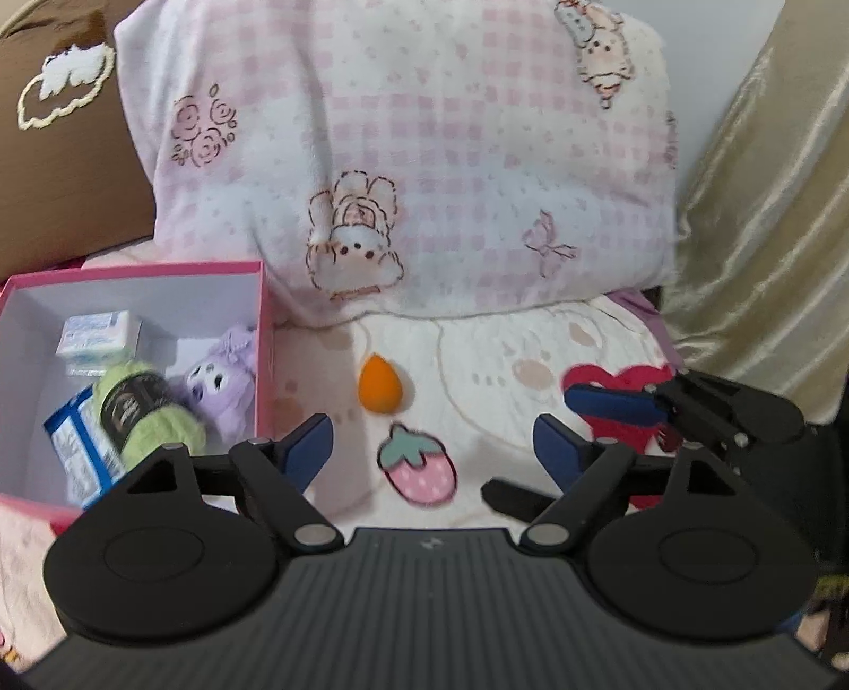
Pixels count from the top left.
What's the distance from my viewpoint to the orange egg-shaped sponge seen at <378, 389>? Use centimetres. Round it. 32 cm.
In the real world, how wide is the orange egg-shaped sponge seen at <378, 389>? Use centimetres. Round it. 4 cm.
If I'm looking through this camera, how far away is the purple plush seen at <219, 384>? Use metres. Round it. 0.27 m.
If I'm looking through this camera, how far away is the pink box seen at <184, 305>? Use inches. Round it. 11 in.
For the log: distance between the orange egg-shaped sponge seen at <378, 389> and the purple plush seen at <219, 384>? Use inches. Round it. 5 in.
